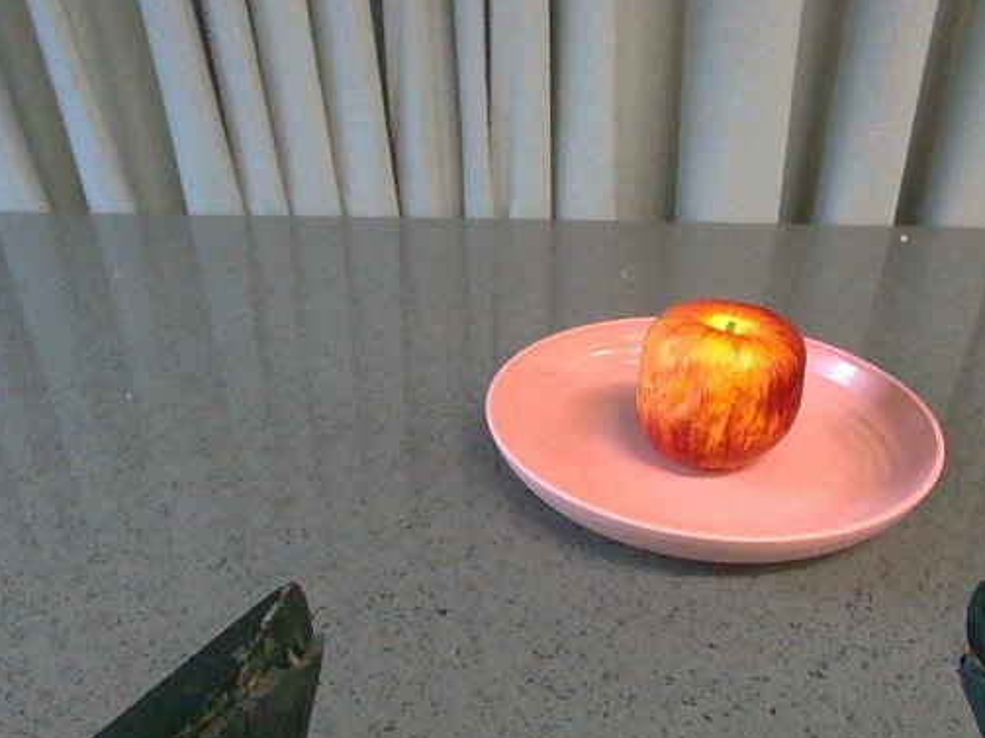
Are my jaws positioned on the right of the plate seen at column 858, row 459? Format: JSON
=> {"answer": false}
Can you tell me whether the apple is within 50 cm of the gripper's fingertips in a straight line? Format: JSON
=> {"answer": true}
